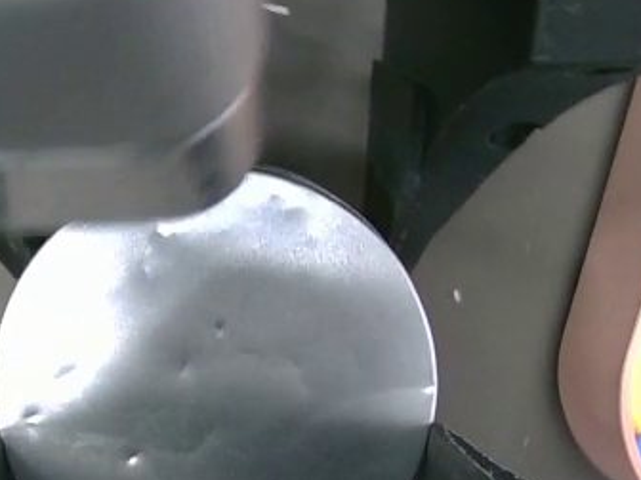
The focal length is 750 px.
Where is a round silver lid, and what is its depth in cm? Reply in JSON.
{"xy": [212, 391], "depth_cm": 13.4}
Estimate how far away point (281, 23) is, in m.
0.19
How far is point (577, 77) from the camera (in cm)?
9.8
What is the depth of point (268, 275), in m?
0.13
